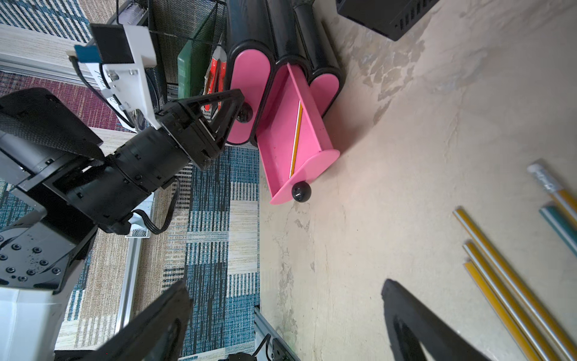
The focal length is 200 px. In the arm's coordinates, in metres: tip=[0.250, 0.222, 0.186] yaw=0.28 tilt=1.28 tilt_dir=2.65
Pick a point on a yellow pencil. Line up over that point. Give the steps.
Yellow pencil: at (502, 312)
Going straight down, the gripper lands at: (487, 274)
Error right in the image ≈ 0.003 m
Error up in the image ≈ -0.024 m
Image right, in the arm's axes = (cos(yaw), sin(yaw)) = (cos(0.28), sin(0.28)) = (0.961, 0.276)
Image up, in the arm's axes = (-sin(yaw), cos(yaw)) = (-0.276, 0.961)
Move = error right × image right + error up × image up = 0.003 × (0.961, 0.276) + (-0.024) × (-0.276, 0.961) = (0.010, -0.022) m
Goal = tip + move = (0.250, 0.222) + (0.010, -0.022) = (0.260, 0.200) m
Length of the move = √(0.010² + (-0.022)²) = 0.024 m
Lined up already (within 0.02 m)? 0.024 ≥ 0.02, so no
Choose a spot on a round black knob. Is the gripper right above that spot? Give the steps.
Round black knob: at (301, 188)
Going straight down, the gripper lands at: (487, 274)
Error right in the image ≈ -0.174 m
Error up in the image ≈ 0.093 m
Image right, in the arm's axes = (cos(yaw), sin(yaw)) = (cos(0.28), sin(0.28)) = (0.961, 0.276)
Image up, in the arm's axes = (-sin(yaw), cos(yaw)) = (-0.276, 0.961)
Move = error right × image right + error up × image up = -0.174 × (0.961, 0.276) + 0.093 × (-0.276, 0.961) = (-0.193, 0.041) m
Goal = tip + move = (0.250, 0.222) + (-0.193, 0.041) = (0.057, 0.263) m
Length of the move = √((-0.193)² + 0.041²) = 0.197 m
Lined up (within 0.02 m)? 0.197 ≥ 0.02, so no
